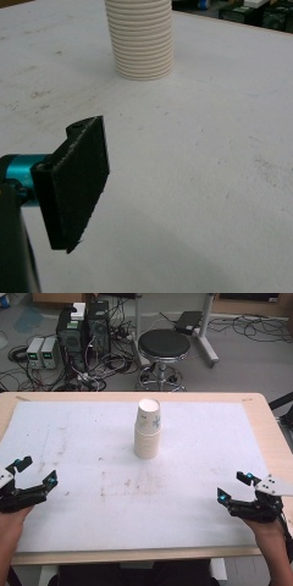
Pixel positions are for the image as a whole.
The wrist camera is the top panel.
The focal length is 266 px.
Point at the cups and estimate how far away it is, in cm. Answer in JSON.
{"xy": [143, 40], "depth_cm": 28.2}
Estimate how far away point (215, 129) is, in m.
0.24
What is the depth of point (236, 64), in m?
0.34
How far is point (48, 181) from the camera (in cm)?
7.1
